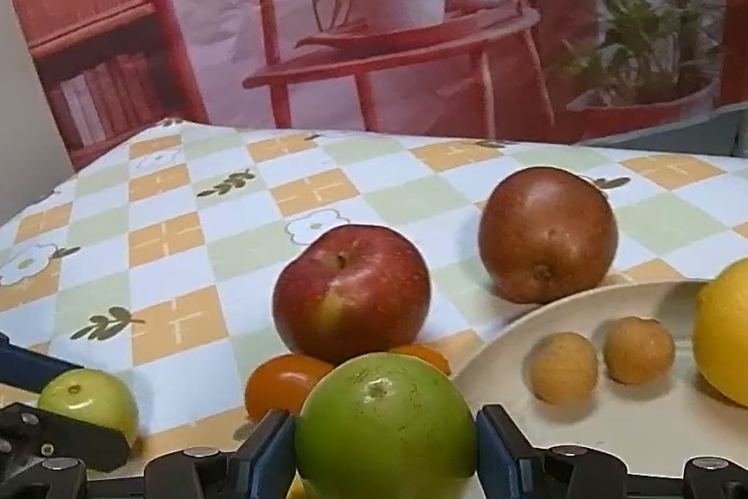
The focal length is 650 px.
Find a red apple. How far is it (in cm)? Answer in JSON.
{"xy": [355, 293], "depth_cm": 25.4}
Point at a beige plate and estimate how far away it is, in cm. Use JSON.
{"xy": [658, 425], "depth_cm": 22.6}
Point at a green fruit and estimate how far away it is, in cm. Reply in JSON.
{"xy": [383, 430], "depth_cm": 12.8}
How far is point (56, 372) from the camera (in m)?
0.263
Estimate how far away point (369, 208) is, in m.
0.418
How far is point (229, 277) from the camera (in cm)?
37.5
